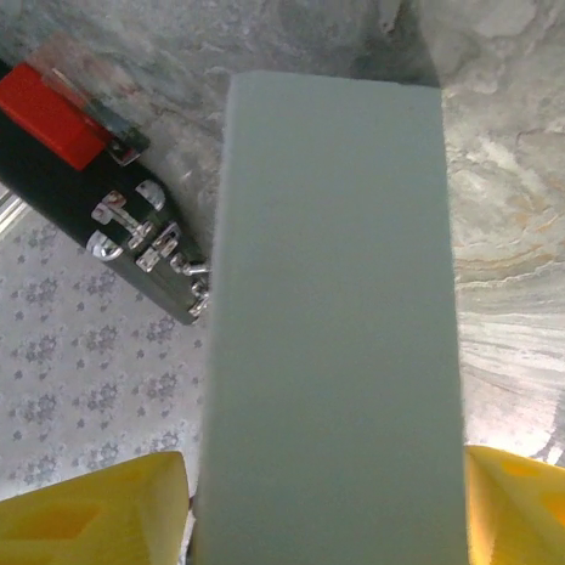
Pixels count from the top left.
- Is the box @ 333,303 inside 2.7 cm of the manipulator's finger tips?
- nope
